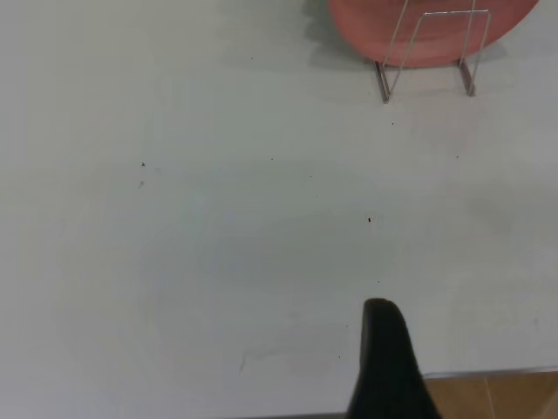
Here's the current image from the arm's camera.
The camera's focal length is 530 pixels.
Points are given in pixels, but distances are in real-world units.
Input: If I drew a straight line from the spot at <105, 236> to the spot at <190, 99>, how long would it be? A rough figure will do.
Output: 162 mm
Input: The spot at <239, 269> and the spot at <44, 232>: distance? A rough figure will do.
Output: 175 mm
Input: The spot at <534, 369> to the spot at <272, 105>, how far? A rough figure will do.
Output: 326 mm
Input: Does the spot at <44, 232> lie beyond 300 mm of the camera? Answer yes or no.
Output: Yes
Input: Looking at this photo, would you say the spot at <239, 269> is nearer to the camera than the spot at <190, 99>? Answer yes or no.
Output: Yes
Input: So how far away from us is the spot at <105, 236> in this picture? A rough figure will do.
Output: 466 mm
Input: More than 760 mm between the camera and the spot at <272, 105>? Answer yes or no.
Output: No
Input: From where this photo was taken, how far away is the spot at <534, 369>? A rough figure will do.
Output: 410 mm
